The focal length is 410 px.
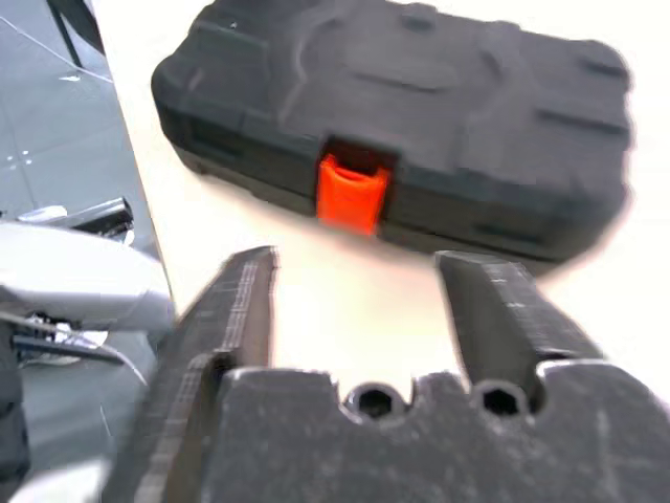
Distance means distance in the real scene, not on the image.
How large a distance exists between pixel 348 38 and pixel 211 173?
0.10 m

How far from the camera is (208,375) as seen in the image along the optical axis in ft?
0.22

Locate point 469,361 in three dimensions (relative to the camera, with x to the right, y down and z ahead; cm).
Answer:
(3.0, 2.4, 9.0)

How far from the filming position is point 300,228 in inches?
9.17

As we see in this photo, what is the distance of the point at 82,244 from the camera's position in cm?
43.2

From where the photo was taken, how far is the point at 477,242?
7.46 inches

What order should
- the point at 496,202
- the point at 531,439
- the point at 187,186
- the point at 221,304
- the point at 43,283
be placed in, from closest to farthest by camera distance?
the point at 531,439 → the point at 221,304 → the point at 496,202 → the point at 187,186 → the point at 43,283

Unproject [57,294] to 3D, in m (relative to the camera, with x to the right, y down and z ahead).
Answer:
(-0.261, 0.042, 0.388)

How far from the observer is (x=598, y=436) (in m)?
0.05

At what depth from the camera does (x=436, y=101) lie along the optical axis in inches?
7.70

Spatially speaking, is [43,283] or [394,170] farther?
[43,283]

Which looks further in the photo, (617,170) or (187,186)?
(187,186)

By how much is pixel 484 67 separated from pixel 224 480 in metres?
0.22

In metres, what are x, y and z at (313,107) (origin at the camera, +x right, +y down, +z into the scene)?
(-0.008, -0.067, 0.192)

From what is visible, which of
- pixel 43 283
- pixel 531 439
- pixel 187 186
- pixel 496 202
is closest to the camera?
pixel 531 439

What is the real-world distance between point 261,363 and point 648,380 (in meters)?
0.20

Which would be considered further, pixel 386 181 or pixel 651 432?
pixel 386 181

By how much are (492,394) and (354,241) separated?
16.9cm

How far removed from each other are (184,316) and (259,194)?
15.9cm

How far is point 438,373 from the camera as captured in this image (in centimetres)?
6.3

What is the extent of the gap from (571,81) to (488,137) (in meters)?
0.07

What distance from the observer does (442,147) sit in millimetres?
180

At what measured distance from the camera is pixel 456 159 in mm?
176
